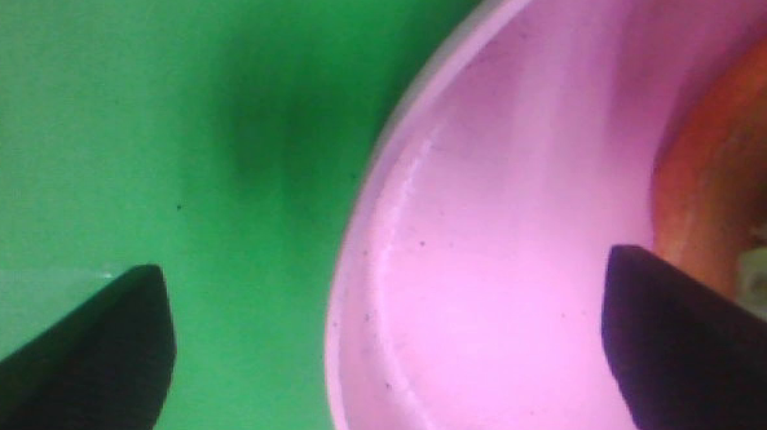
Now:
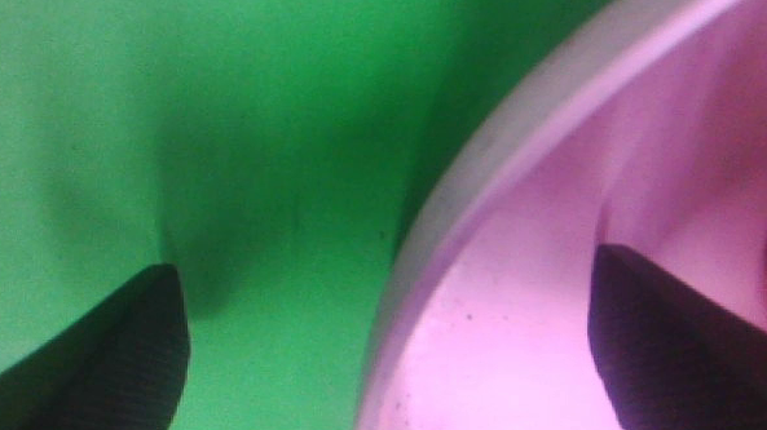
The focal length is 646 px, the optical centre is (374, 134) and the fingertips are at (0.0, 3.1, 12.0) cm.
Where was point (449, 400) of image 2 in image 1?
[409, 325]
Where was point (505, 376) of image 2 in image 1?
[454, 303]
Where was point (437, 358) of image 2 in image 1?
[399, 278]
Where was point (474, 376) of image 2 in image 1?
[428, 303]
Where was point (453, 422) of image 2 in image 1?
[413, 346]
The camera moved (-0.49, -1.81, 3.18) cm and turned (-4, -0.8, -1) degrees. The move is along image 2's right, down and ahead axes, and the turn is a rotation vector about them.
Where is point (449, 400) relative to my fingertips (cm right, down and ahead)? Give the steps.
Same point in image 1: (409, 325)
Lens distortion: small
Without the rotation = (409, 325) rotated by (4, 0.8, 1) degrees = (414, 278)
Shift in y = 278 − 400 = -122 px
Pixels from centre = 278 − 134 = 144 px
Depth = (focal length × move down − pixels from centre × move ahead) / shift = (646 × (-1.81) − 144 × 3.18) / (-122) = (-1169.26 − 457.92) / (-122) = -1627.18 / (-122) = 13.3 cm
Right of the camera = (x − centre x) × depth / focal length = (449 − 374) × 13.3 / 646 = 1.5 cm
Down from the camera = (y − centre y) × depth / focal length = (400 − 134) × 13.3 / 646 = 5.5 cm
From the fingertips = (right, down, depth) − fingertips = (1.5, 5.5, 13.3) − (0.0, 3.1, 12.0) = (1.5, 2.4, 1.3) cm
Is that point where the fingertips would close? no
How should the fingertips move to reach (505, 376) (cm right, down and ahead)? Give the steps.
Same point in image 1: (454, 303)
Lens distortion: small
Without the rotation = (454, 303) rotated by (4, 0.8, 1) degrees = (459, 257)
Shift in y = 257 − 376 = -119 px
Pixels from centre = 257 − 134 = 123 px
Depth = (focal length × move down − pixels from centre × move ahead) / shift = (646 × (-1.81) − 123 × 3.18) / (-119) = (-1169.26 − 391.14) / (-119) = -1560.4 / (-119) = 13.1 cm
Right of the camera = (x − centre x) × depth / focal length = (505 − 374) × 13.1 / 646 = 2.7 cm
Down from the camera = (y − centre y) × depth / focal length = (376 − 134) × 13.1 / 646 = 4.9 cm
From the fingertips = (right, down, depth) − fingertips = (2.7, 4.9, 13.1) − (0.0, 3.1, 12.0) = (2.7, 1.8, 1.1) cm
Is that point where the fingertips would close? no
